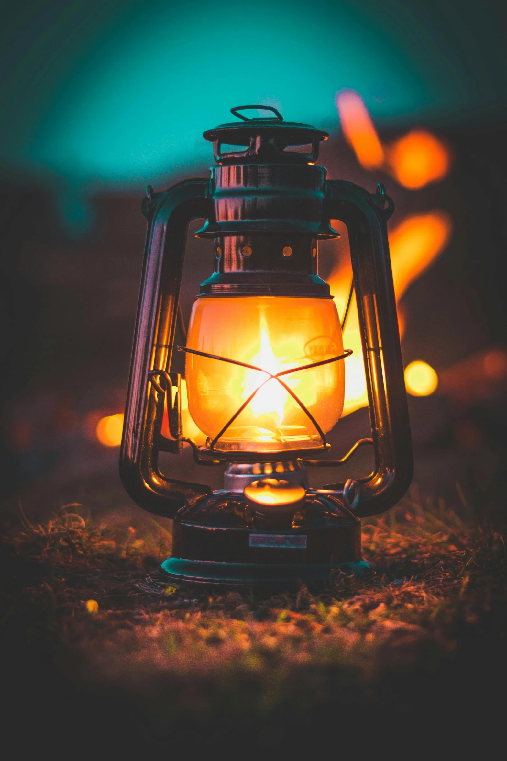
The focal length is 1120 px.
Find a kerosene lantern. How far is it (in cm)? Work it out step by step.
Location: (264, 364)
Opposite edges: (260, 581), (268, 109)
Span in pixels = √((268 - 260)² + (581 - 109)²) = 472 px
Real span ≈ 25.7 cm
Distance = focal length × real span / span in pixels = 1120 × 25.7 / 472 = 61.0 cm
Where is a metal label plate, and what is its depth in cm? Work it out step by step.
Location: (278, 540)
Opposite edges: (249, 539), (305, 541)
Span in pixels = √((305 - 249)² + (541 - 539)²) = 56 px
Real span ≈ 2.9 cm
Distance = focal length × real span / span in pixels = 1120 × 2.9 / 56 = 58.0 cm
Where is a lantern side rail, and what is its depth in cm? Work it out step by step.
Location: (375, 342)
Opposite edges: (359, 186), (391, 506)
Span in pixels = √((391 - 359)² + (506 - 186)²) = 322 px
Real span ≈ 17.7 cm
Distance = focal length × real span / span in pixels = 1120 × 17.7 / 322 = 61.6 cm
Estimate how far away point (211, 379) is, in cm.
61.9
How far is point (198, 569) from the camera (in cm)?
58.4
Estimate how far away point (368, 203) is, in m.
0.612
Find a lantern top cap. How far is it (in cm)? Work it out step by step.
Location: (264, 138)
Opposite edges: (203, 135), (326, 138)
Span in pixels = √((326 - 203)² + (138 - 135)²) = 123 px
Real span ≈ 6.5 cm
Distance = focal length × real span / span in pixels = 1120 × 6.5 / 123 = 59.2 cm
